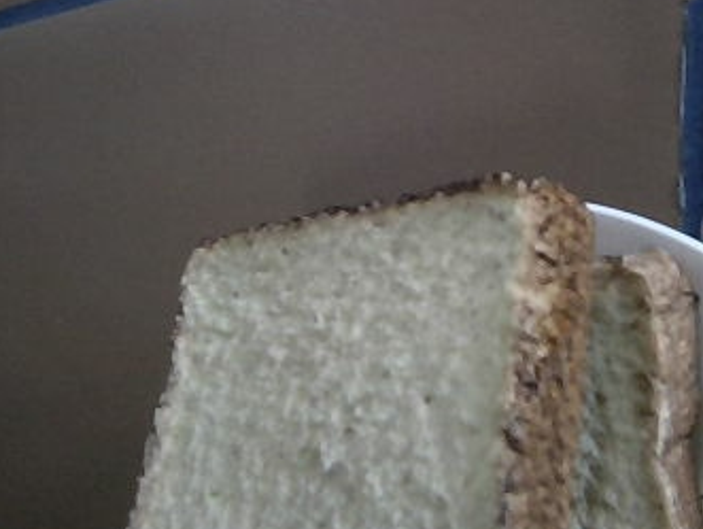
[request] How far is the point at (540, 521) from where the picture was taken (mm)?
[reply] The camera is 149 mm from the point at (540, 521).
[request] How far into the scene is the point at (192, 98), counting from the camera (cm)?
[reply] That's 35.6 cm.
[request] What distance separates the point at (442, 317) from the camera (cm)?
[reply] The point at (442, 317) sits about 15.2 cm away.
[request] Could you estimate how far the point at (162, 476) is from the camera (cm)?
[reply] It's 16.9 cm away.
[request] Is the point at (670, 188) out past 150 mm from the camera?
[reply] Yes
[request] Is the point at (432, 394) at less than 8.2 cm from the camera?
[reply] No
